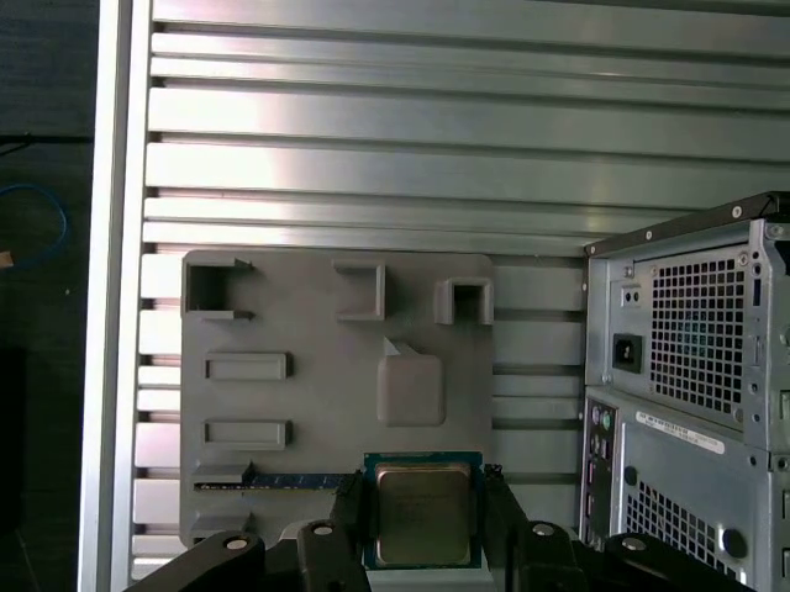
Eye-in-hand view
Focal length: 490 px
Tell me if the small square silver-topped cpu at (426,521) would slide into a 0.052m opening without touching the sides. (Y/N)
Y

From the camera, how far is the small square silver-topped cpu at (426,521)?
0.147m

